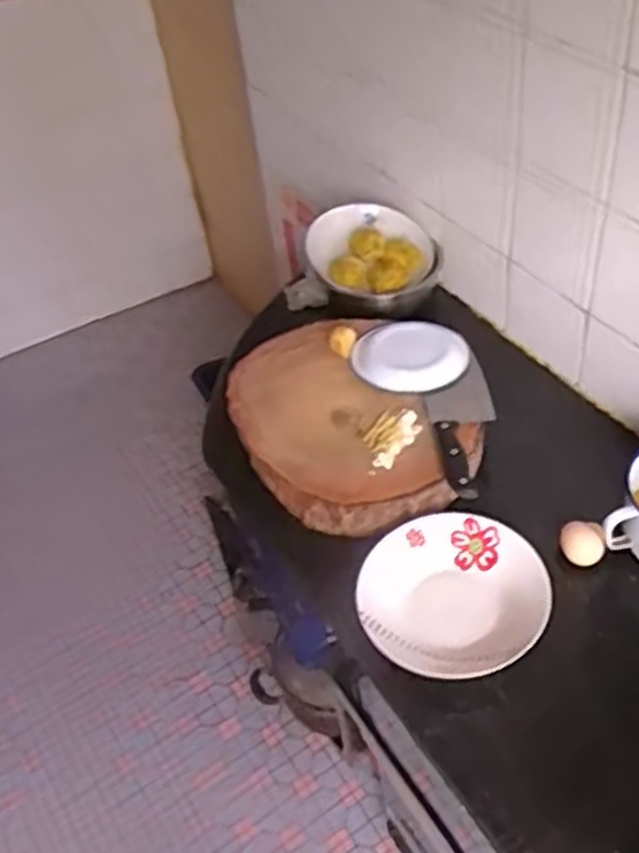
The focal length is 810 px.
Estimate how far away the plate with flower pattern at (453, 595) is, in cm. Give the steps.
Endpoints: (354, 595), (553, 595)
Physical size ≈ 20.4 cm
Apparent size = 553 - 354 = 199 px
Depth = focal length * physical size / apparent size = 810 * 20.4 / 199 = 83.0 cm
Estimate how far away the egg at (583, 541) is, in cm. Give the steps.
Endpoints: (583, 520), (583, 568)
Physical size ≈ 5.2 cm
Apparent size = 568 - 520 = 48 px
Depth = focal length * physical size / apparent size = 810 * 5.2 / 48 = 87.8 cm
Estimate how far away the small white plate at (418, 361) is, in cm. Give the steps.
Endpoints: (350, 357), (472, 357)
Physical size ≈ 15.5 cm
Apparent size = 472 - 350 = 122 px
Depth = focal length * physical size / apparent size = 810 * 15.5 / 122 = 102.9 cm
